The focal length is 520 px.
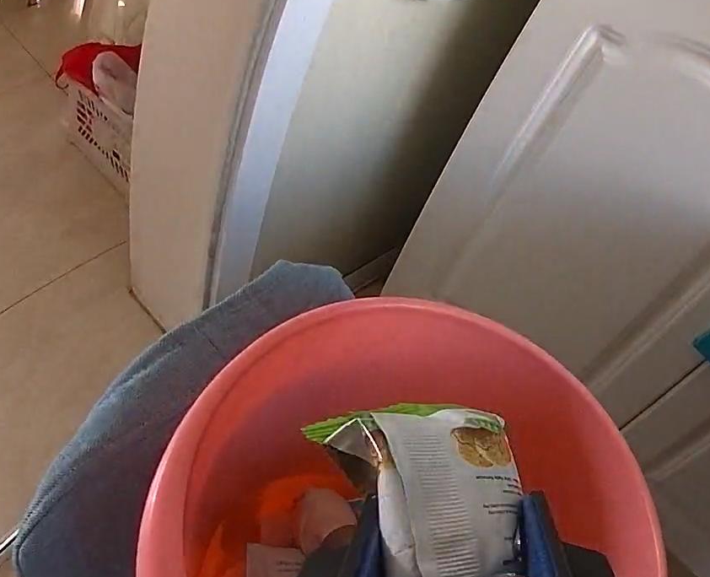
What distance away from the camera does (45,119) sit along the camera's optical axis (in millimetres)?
1112

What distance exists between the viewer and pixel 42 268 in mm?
810

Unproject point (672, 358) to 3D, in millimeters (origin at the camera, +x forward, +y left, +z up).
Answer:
(527, -375, -74)

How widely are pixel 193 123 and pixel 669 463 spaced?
2.359ft

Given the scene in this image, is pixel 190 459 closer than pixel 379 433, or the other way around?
pixel 379 433

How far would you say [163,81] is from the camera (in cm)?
51.4

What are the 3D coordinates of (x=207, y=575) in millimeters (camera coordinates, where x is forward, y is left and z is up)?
(269, 97, -166)

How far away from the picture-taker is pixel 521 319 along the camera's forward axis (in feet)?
2.17

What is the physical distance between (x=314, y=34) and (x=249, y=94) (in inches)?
2.87

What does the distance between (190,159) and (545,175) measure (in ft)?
1.27

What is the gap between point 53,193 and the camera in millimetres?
941

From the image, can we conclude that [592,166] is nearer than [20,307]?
Yes

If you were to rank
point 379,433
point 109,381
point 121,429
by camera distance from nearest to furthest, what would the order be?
point 379,433 < point 121,429 < point 109,381

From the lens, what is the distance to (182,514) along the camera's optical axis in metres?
0.14

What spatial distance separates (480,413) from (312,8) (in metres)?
0.36

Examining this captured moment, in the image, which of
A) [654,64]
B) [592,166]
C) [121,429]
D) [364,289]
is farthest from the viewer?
[364,289]

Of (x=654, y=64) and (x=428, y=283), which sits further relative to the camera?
(x=428, y=283)

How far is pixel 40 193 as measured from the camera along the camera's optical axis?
3.055 feet

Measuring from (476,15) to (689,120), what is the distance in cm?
29.5

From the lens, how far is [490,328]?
23.8 cm

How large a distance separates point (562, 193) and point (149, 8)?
52.3cm

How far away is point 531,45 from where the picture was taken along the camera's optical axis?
0.51 m

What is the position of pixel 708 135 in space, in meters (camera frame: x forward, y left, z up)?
(0.414, -0.339, 0.171)
